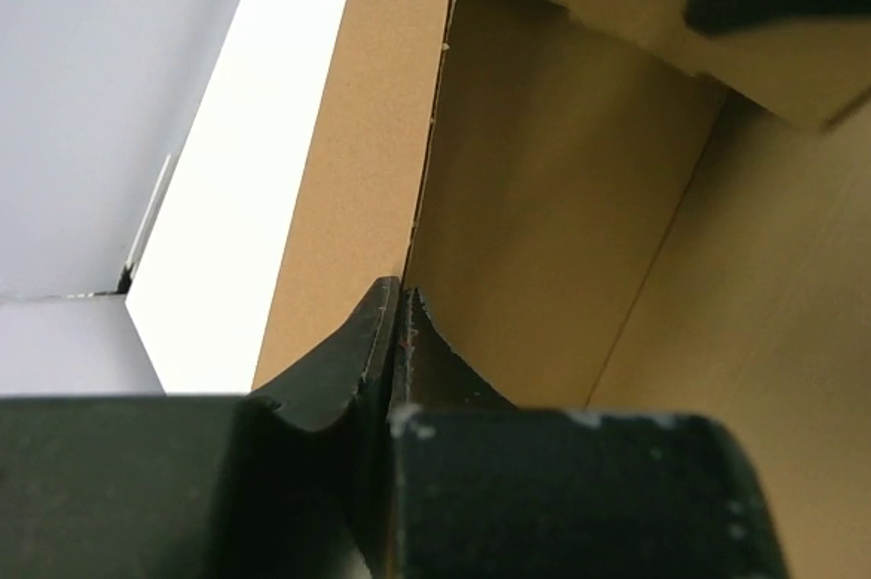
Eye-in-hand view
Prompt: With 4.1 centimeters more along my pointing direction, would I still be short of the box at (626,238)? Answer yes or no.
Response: Yes

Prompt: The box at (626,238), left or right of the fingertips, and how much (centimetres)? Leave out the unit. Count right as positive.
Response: 9.9

